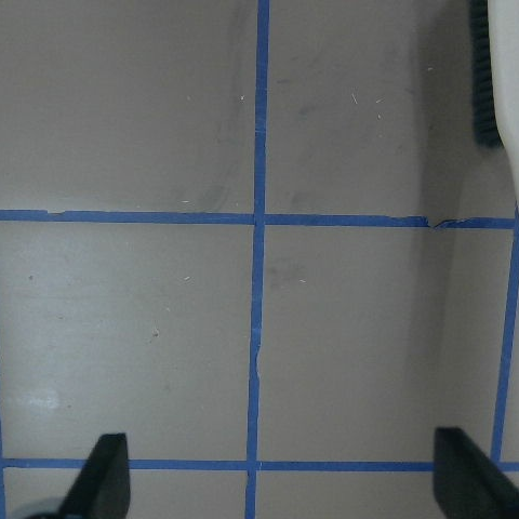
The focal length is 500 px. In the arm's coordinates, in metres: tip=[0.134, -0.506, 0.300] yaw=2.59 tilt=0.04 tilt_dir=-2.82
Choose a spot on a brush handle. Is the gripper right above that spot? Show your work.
Brush handle: at (513, 18)
Spot straight below the gripper: (249, 298)
Error right in the image ≈ 0.205 m
Error up in the image ≈ 0.221 m
Image right, in the arm's axes = (cos(yaw), sin(yaw)) = (cos(2.59), sin(2.59)) = (-0.852, 0.524)
Image up, in the arm's axes = (-sin(yaw), cos(yaw)) = (-0.524, -0.852)
Move = error right · image right + error up · image up = 0.205 · (-0.852, 0.524) + 0.221 · (-0.524, -0.852) = (-0.290, -0.081) m
Goal = tip + move = (0.134, -0.506) + (-0.290, -0.081) = (-0.156, -0.587) m
Distance to move = √((-0.290)² + (-0.081)²) = 0.301 m
Lined up (within 0.02 m)? 0.301 ≥ 0.02, so no
